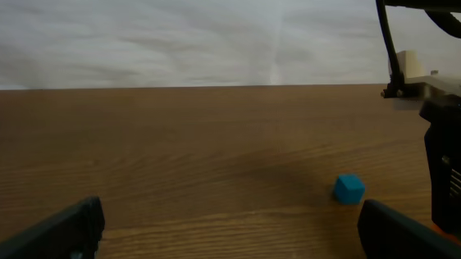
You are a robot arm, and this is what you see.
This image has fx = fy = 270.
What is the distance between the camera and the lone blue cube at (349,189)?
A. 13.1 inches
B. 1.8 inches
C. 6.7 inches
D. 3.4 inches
A.

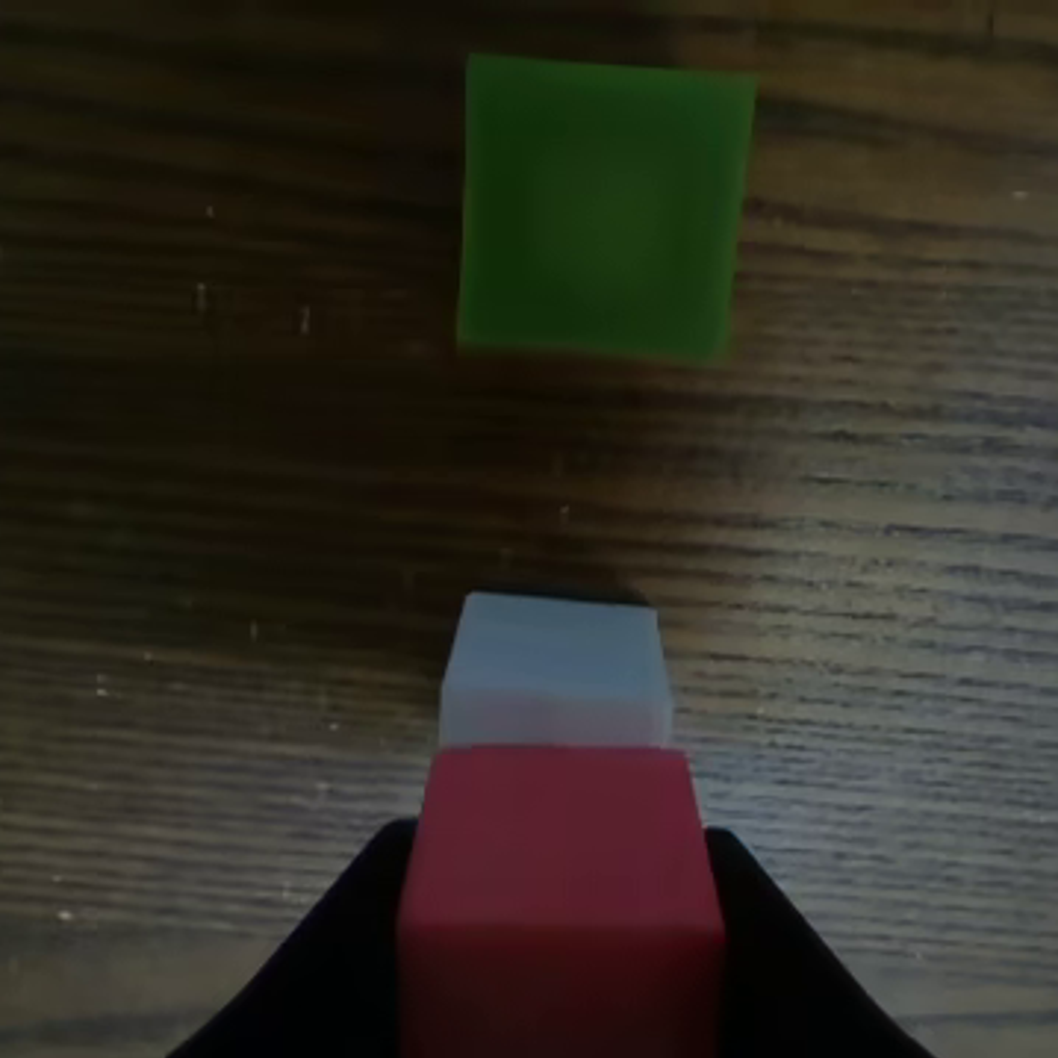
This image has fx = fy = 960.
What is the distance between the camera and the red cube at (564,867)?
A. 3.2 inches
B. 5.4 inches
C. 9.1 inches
A.

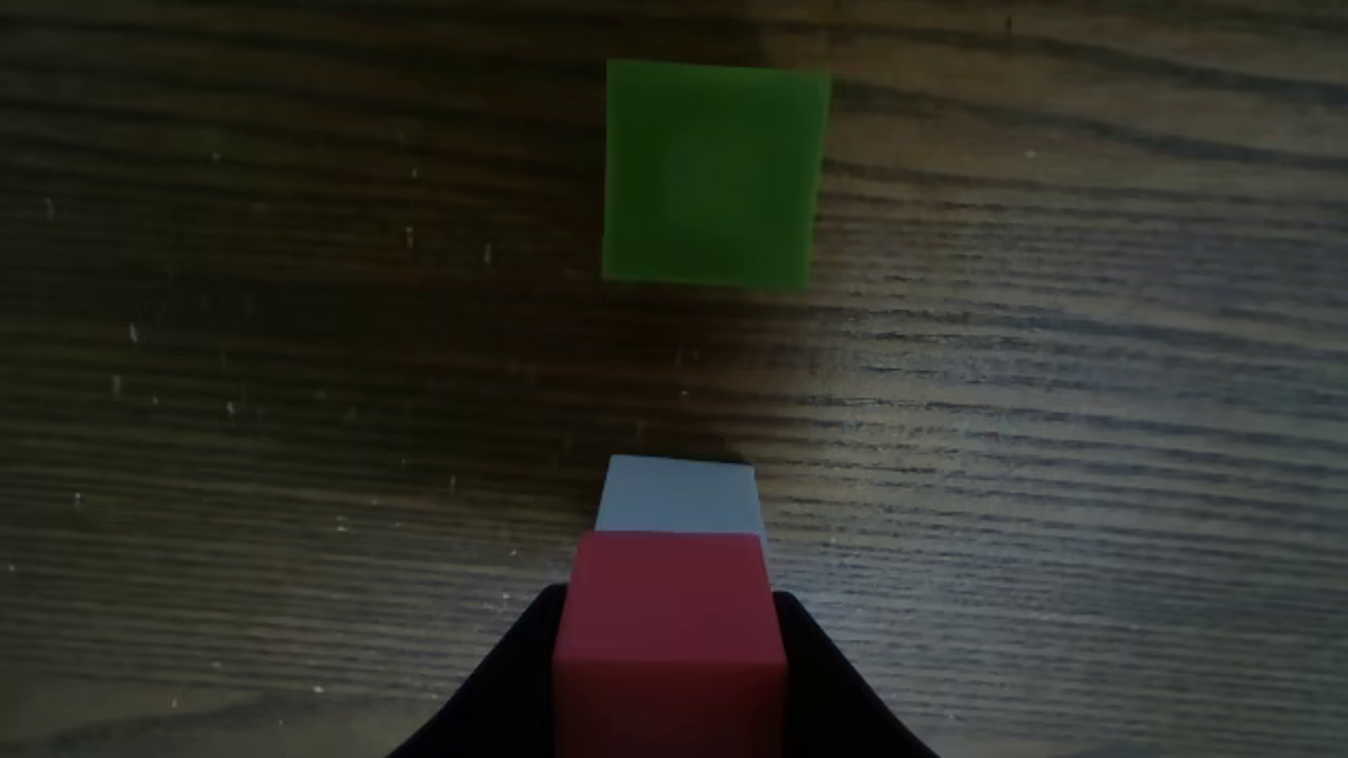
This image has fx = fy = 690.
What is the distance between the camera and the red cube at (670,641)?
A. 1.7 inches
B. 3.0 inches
B.

